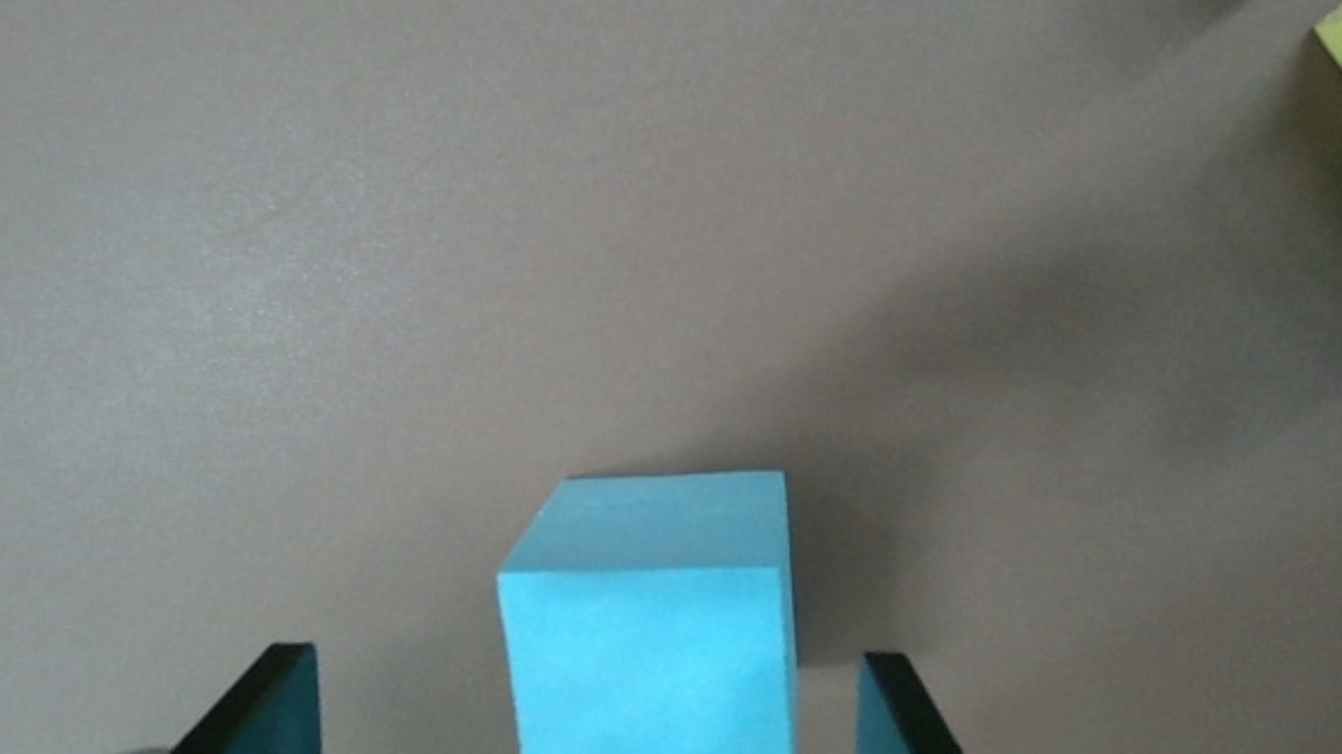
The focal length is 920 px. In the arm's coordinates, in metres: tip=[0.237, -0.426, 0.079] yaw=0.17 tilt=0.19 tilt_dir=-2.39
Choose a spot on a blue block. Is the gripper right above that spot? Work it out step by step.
Blue block: pixel (648, 586)
Spot straight below the gripper: (622, 613)
Error right in the image ≈ 0.006 m
Error up in the image ≈ 0.006 m
Image right, in the arm's axes = (cos(yaw), sin(yaw)) = (cos(0.17), sin(0.17)) = (0.986, 0.169)
Image up, in the arm's axes = (-sin(yaw), cos(yaw)) = (-0.169, 0.986)
Move = error right * image right + error up * image up = 0.006 * (0.986, 0.169) + 0.006 * (-0.169, 0.986) = (0.005, 0.007) m
Target = tip + move = (0.237, -0.426) + (0.005, 0.007) = (0.242, -0.419) m
Length of the move = sqrt(0.005^2 + 0.007^2) = 0.009 m
Lined up (within 0.02 m)? 0.009 < 0.02, so yes
